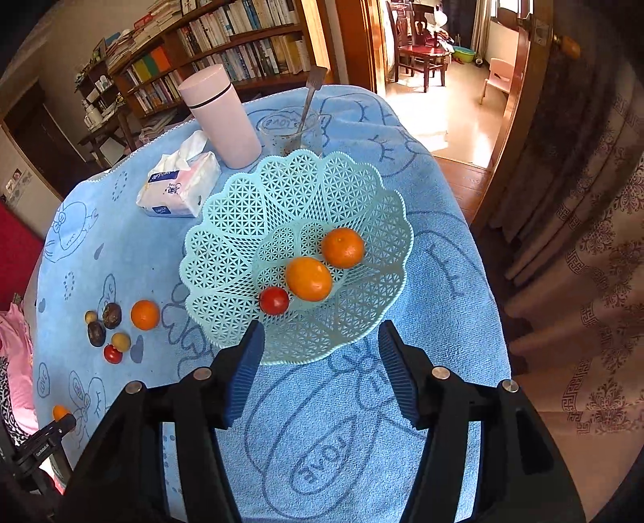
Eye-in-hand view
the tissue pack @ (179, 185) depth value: 28.3 cm
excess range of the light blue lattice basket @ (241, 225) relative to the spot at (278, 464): 9.9 cm
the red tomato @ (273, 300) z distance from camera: 22.0 cm
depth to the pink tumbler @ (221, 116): 26.0 cm
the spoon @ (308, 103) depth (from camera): 26.4 cm
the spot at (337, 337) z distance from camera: 17.7 cm
